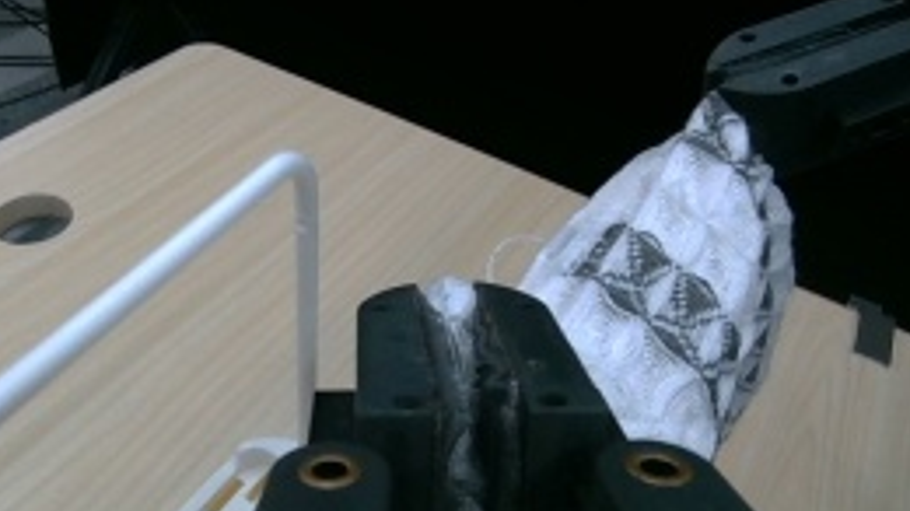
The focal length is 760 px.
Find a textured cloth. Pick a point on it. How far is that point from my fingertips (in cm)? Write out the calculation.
Where the fingertips would meet: pixel (449, 344), depth ≈ 11.4 cm
Textured cloth: pixel (659, 274), depth ≈ 14.6 cm
Forward = object depth − fingertip depth = 14.6 − 11.4 = 3.2 cm
Right of the fingertips ≈ 4.3 cm
Down from the fingertips ≈ -1.1 cm
Total distance = √(forward² + right² + down²) = √(3.2² + 4.3² + (-1.1)²) = 5.5 cm
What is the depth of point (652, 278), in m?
0.15
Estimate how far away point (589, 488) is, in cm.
6.2
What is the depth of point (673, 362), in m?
0.14
